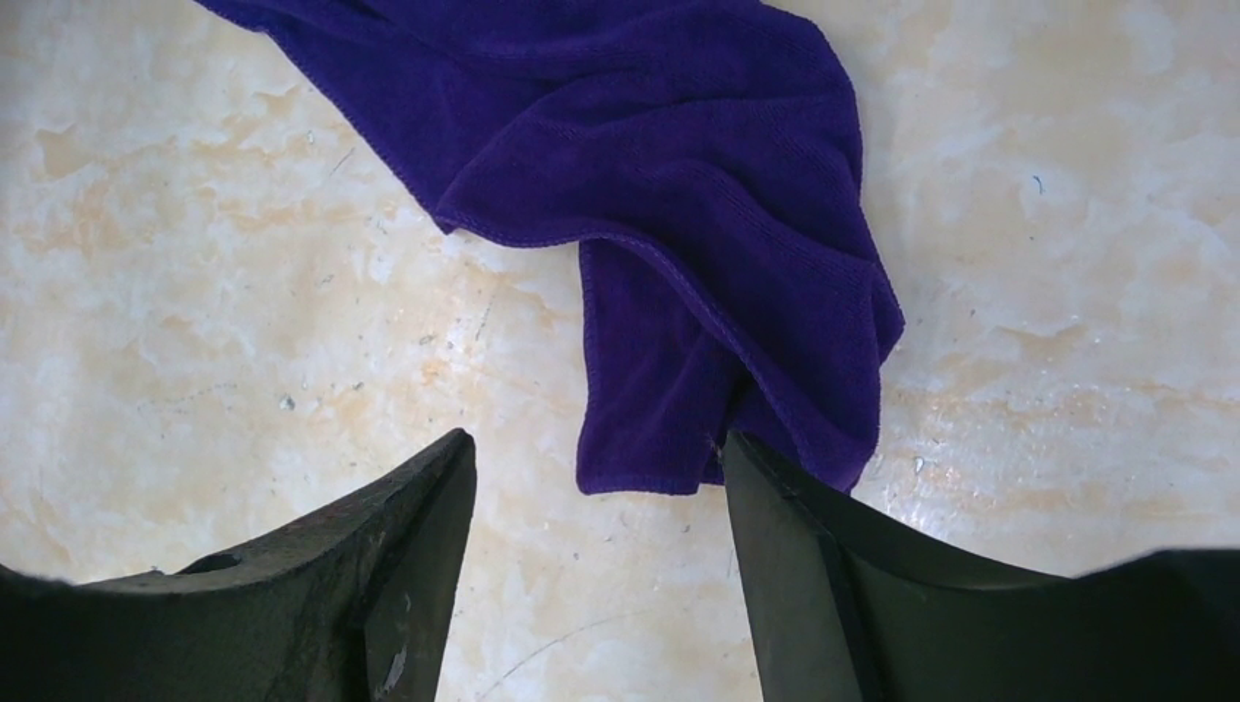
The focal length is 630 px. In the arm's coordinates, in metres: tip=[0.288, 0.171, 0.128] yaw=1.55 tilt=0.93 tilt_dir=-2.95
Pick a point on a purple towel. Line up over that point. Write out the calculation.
Purple towel: pixel (635, 127)
Where the gripper would land: (674, 417)
Gap right in the image: about -0.013 m
Gap up in the image: about 0.109 m
Image right, in the arm's axes = (cos(yaw), sin(yaw)) = (cos(1.55), sin(1.55)) = (0.021, 1.000)
Image up, in the arm's axes = (-sin(yaw), cos(yaw)) = (-1.000, 0.021)
Move = gap right * image right + gap up * image up = -0.013 * (0.021, 1.000) + 0.109 * (-1.000, 0.021) = (-0.109, -0.011) m
Goal = tip + move = (0.288, 0.171) + (-0.109, -0.011) = (0.179, 0.160) m
Length of the move = sqrt((-0.109)^2 + (-0.011)^2) = 0.110 m
Lined up before moving (within 0.02 m)? 0.110 >= 0.02, so no
